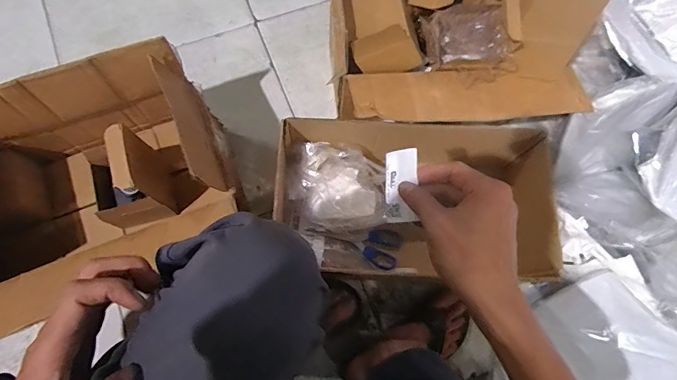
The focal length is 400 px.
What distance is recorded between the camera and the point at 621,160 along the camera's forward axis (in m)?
0.75

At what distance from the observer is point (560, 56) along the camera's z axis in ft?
1.97

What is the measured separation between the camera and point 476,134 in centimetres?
64.7

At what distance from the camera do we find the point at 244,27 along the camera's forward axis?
2.771 feet

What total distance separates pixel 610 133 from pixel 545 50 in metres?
0.23

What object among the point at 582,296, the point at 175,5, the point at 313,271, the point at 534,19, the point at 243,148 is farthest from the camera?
the point at 175,5

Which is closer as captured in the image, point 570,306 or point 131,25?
point 570,306

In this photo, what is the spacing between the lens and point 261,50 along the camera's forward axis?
0.83 metres

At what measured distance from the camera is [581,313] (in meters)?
0.62

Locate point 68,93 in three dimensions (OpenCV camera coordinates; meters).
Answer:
(-0.375, -0.133, 0.560)

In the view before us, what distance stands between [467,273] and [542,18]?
0.45 meters

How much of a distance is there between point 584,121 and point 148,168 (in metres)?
0.69

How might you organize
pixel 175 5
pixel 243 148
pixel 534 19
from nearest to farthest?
pixel 534 19
pixel 243 148
pixel 175 5

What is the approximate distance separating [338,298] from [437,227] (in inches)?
15.72

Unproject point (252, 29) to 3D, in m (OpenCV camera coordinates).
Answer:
(-0.181, -0.336, 0.846)

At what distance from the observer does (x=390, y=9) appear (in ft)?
1.97

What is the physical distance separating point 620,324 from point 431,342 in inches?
10.83

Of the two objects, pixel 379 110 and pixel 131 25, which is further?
pixel 131 25

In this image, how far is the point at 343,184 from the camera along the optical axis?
2.150 ft

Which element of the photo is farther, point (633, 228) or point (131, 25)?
point (131, 25)

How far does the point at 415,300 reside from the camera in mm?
693

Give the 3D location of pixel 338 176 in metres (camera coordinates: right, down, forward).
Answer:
(-0.001, -0.022, 0.661)
